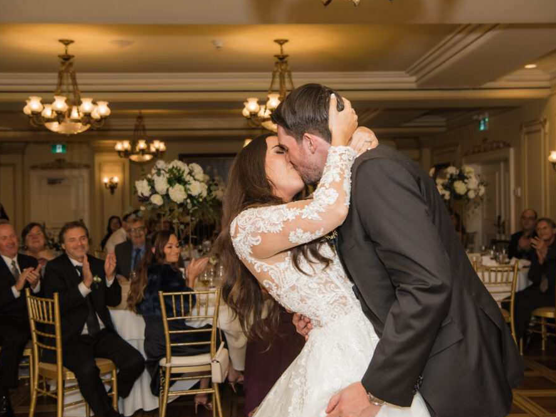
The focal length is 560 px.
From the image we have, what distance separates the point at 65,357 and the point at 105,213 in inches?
469

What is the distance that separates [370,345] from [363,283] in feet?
0.80

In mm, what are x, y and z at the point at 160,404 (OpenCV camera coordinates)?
(-896, 1494, 4282)

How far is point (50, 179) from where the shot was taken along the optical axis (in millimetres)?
15418

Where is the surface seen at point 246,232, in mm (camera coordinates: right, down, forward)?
(-98, 77, 1755)

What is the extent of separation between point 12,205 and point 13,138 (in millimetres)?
2605

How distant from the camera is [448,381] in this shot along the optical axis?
4.85 ft

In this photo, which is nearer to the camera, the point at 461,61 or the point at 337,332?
the point at 337,332

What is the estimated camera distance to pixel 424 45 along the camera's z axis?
6956 mm

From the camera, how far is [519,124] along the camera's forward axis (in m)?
9.74

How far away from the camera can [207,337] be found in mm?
4485

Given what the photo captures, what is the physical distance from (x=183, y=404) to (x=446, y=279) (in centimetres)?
390

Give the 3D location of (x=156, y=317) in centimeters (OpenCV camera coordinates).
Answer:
(-94, 84, 432)

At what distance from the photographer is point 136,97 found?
8376 millimetres

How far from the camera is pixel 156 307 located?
14.0 feet

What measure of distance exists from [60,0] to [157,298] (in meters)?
2.49

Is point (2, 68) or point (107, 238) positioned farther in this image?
point (107, 238)

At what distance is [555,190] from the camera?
27.8 feet

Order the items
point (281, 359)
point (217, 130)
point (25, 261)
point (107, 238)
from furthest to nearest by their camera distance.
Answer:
point (217, 130), point (107, 238), point (25, 261), point (281, 359)

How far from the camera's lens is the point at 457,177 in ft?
25.2

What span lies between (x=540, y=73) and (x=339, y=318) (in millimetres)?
8111

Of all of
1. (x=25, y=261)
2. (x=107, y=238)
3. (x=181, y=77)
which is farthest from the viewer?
(x=107, y=238)
